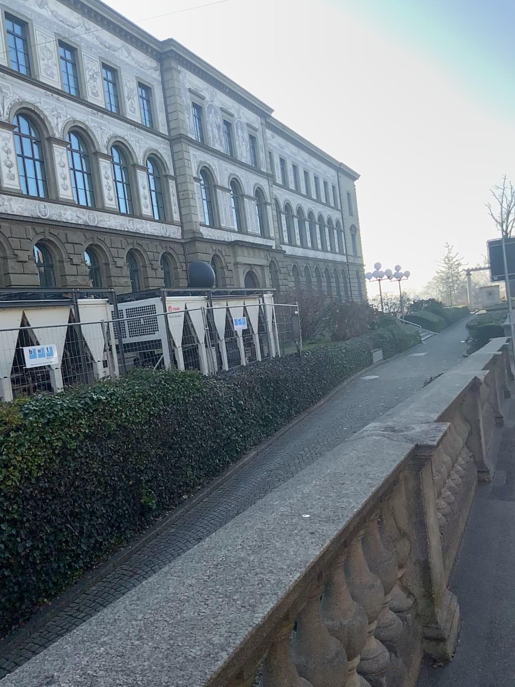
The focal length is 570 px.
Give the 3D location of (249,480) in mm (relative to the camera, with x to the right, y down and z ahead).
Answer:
(-25, 536, 2117)

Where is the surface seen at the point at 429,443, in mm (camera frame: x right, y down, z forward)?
(807, 499, 2662)

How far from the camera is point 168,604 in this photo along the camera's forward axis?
1.11 metres

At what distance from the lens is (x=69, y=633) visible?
1.07 m

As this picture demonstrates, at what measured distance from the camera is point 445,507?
121 inches

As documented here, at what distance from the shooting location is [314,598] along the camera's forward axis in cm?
178

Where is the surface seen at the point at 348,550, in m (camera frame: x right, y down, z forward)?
(0.34, 0.79, 2.10)

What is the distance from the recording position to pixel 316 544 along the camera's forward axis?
1400 millimetres

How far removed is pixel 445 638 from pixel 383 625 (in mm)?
488

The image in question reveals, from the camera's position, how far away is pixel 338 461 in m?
2.21

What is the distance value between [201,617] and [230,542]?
1.25 feet

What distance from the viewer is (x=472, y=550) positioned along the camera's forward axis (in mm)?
3887

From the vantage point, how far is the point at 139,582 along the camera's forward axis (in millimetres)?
1267

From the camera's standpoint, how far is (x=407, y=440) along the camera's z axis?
257cm
